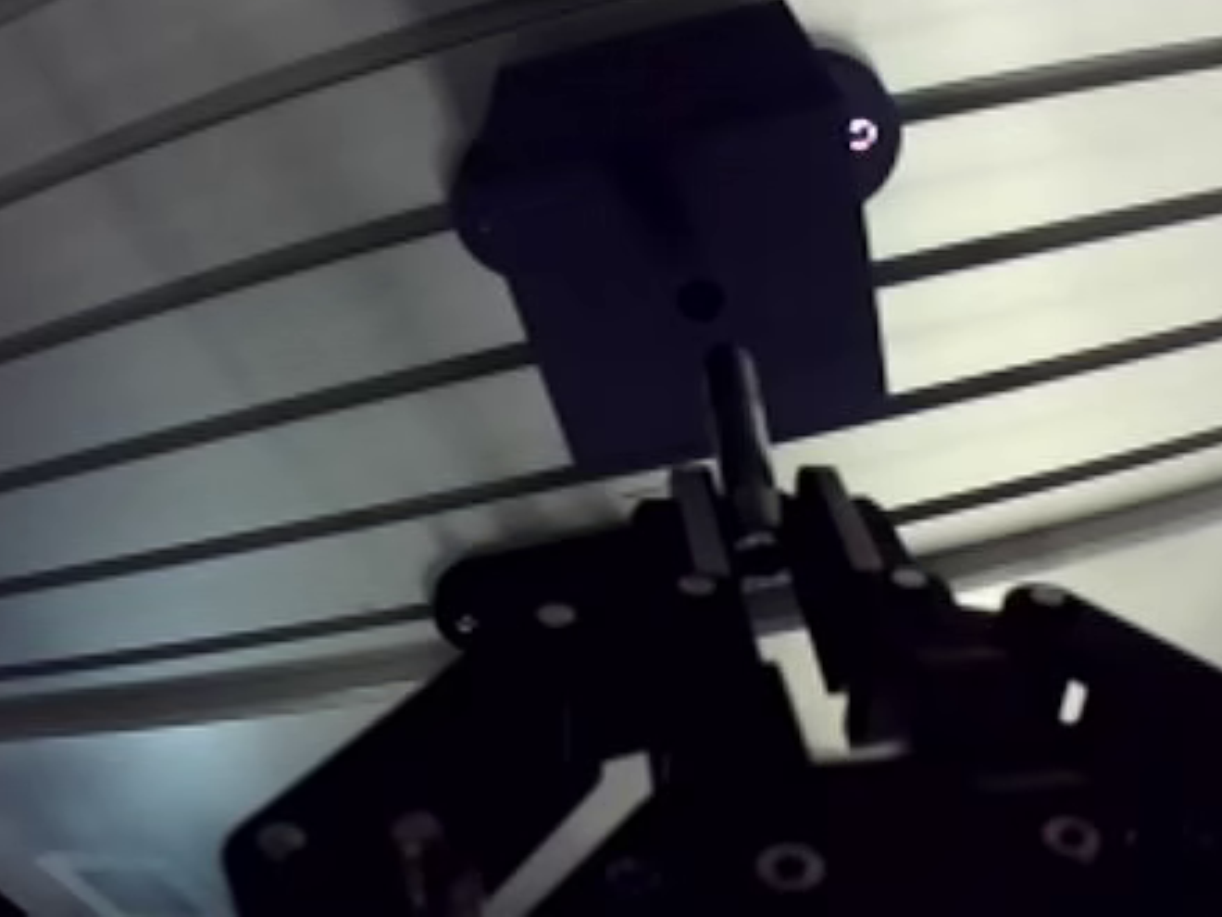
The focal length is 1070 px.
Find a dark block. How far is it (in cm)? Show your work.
Pixel: (687, 220)
Endpoints: (504, 280), (867, 199)
Span in pixels = √((867 - 504)² + (280 - 199)²) = 372 px
Actual span ≈ 7.5 cm
Distance from the camera = focal length · actual span / span in pixels = 1070 · 7.5 / 372 = 21.6 cm
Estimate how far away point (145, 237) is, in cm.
28.6
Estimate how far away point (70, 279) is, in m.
0.294
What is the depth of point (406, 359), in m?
0.313
